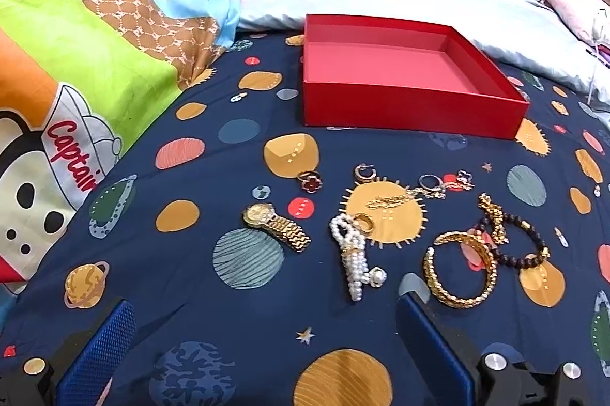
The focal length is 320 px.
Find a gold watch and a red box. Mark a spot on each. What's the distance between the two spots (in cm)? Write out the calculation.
Gold watch: at (260, 216), depth ≈ 22.9 cm
Red box: at (369, 72), depth ≈ 36.8 cm
Gap across the image ≈ 22.7 cm
Depth gap = 36.8 − 22.9 = 13.9 cm
Straight-line distance = √(gap across the image² + depth gap²) = √(22.7² + 13.9²) = 26.6 cm
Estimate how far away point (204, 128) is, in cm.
31.9
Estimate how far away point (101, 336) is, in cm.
8.4
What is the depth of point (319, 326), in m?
0.178
